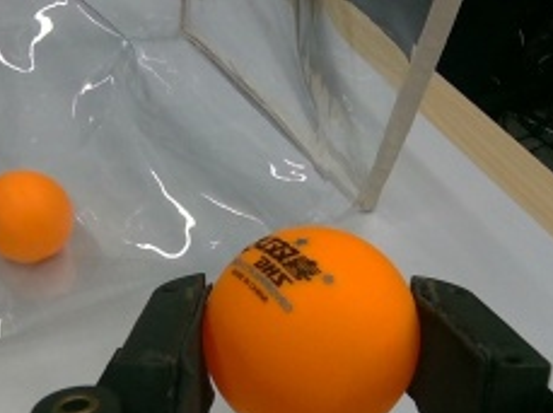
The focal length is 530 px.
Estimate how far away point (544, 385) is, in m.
0.067
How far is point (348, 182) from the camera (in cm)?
32.1
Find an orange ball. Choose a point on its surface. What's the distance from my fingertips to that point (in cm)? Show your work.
Where the fingertips would meet: at (306, 317), depth ~ 11.2 cm
Orange ball: at (310, 332), depth ~ 7.0 cm
Ahead = object depth - fingertip depth = 7.0 - 11.2 = -4.2 cm
Right of the fingertips ~ -0.3 cm
Down from the fingertips ~ 0.0 cm
Total distance = sqrt(ahead**2 + right**2 + down**2) = sqrt((-4.2)**2 + (-0.3)**2 + 0.0**2) = 4.2 cm
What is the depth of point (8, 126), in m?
0.289
